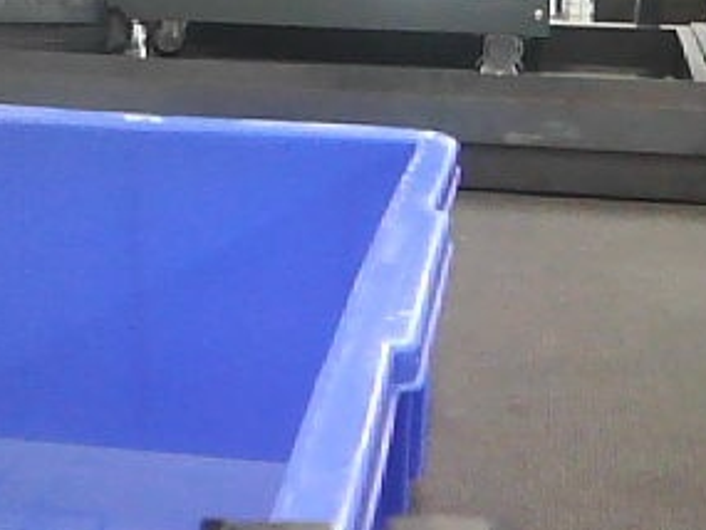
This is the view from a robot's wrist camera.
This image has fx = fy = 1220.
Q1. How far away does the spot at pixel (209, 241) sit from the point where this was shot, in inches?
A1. The depth is 21.9 in.

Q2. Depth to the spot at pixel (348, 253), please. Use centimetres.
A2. Looks like 55.0 cm.

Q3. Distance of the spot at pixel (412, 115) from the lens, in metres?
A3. The depth is 1.049 m.

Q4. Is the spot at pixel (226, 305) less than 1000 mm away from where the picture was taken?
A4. yes

